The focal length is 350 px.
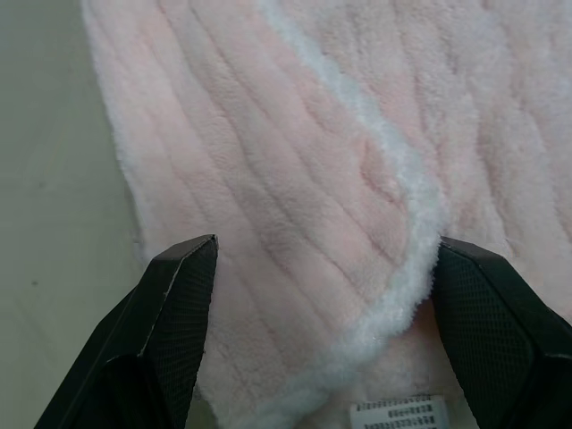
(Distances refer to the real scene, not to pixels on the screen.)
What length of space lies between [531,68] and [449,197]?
4.3cm

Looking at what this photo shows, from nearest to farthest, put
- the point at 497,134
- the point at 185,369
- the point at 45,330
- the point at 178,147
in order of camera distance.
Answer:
the point at 185,369, the point at 497,134, the point at 178,147, the point at 45,330

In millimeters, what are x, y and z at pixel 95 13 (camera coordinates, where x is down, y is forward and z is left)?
(-79, 135, 75)

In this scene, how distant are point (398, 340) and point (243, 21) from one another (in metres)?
0.11

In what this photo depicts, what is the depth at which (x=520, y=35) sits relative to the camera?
0.10m

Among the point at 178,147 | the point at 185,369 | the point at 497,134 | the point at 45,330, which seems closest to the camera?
the point at 185,369

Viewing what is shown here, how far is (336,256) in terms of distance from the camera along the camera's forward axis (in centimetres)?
9.0

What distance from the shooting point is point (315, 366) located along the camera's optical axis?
8.5 centimetres

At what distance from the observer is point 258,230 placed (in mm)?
102

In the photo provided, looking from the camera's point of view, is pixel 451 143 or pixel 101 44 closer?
pixel 451 143

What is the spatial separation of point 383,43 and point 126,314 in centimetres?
9.8

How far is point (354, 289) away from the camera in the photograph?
87 mm

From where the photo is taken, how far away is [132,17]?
0.13m

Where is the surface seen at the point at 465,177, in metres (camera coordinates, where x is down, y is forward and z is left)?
(-0.010, 0.093, -0.047)

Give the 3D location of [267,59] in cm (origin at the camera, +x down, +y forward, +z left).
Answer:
(-5.0, 11.0, 0.6)

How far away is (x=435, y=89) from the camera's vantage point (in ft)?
0.32

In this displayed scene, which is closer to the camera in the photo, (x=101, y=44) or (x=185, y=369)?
(x=185, y=369)

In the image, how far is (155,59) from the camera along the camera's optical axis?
12.6 cm

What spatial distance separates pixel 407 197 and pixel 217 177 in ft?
0.18

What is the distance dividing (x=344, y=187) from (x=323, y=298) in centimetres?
3.0

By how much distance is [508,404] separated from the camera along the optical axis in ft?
0.21

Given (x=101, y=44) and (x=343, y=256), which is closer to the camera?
(x=343, y=256)
